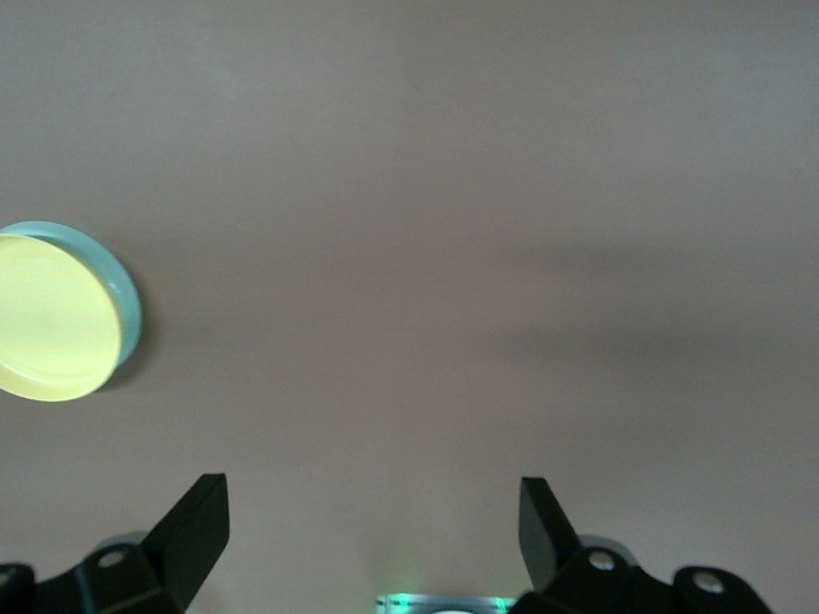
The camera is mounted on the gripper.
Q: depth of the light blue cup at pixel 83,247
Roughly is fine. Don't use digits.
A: Fifty-one centimetres.
